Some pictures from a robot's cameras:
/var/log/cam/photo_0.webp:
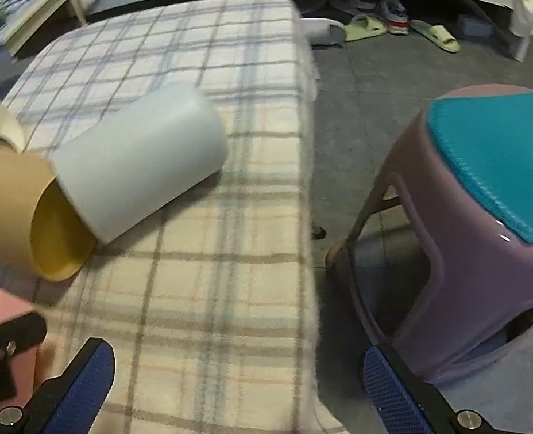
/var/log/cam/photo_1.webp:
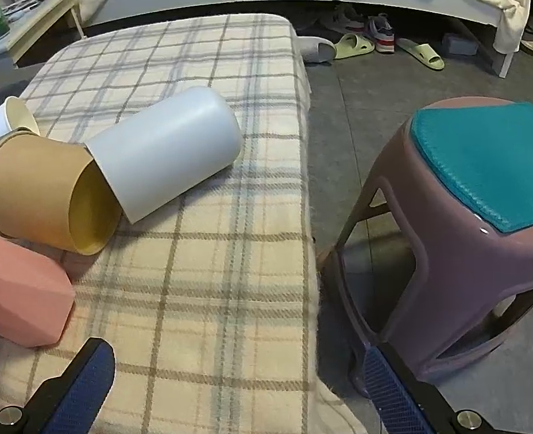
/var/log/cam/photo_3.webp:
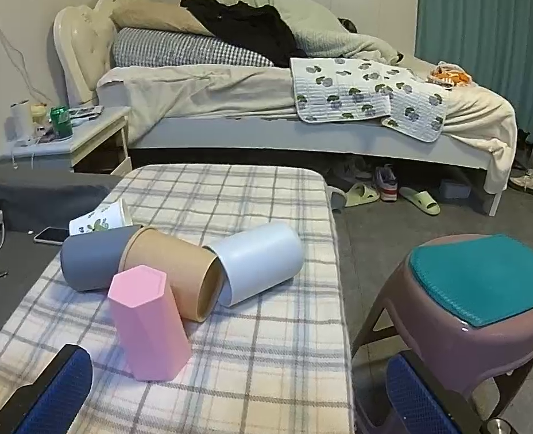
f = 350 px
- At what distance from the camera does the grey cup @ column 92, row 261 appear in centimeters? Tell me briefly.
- 35.9 cm, roughly.
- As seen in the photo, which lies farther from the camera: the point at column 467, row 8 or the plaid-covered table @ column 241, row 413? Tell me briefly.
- My answer is the point at column 467, row 8.
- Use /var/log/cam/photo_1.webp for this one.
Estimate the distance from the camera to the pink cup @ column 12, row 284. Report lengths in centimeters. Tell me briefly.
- Estimated at 16.2 cm.
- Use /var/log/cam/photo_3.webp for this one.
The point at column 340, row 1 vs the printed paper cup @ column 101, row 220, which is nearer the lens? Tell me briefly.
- I'd say the printed paper cup @ column 101, row 220.
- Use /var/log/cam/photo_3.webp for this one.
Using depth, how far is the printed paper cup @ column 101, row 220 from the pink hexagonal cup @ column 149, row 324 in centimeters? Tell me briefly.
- 21.9 cm or so.
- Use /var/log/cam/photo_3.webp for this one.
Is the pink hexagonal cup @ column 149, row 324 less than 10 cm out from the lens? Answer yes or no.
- No.
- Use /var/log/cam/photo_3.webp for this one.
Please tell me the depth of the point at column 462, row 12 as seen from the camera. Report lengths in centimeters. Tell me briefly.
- 233.7 cm, roughly.
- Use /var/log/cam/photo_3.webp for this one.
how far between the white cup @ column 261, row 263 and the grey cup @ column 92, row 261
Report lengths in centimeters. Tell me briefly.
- roughly 18.9 cm
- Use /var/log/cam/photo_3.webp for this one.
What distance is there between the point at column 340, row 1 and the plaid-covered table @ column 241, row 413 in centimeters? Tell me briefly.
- About 292.1 cm apart.
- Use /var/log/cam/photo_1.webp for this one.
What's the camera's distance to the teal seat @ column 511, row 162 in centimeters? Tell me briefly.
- 34.8 cm or so.
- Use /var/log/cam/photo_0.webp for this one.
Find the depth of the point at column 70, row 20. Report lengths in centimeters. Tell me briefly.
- Roughly 102.5 cm.
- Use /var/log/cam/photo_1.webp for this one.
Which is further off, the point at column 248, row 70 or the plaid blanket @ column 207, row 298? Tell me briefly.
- My answer is the point at column 248, row 70.
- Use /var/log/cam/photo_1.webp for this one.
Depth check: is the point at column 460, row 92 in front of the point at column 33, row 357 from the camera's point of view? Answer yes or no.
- No.
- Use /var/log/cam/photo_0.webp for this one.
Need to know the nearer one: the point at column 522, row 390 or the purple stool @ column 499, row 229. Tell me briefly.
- The purple stool @ column 499, row 229 is in front.
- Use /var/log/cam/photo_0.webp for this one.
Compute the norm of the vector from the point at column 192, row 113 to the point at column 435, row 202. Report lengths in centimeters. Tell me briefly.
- ~24.5 cm
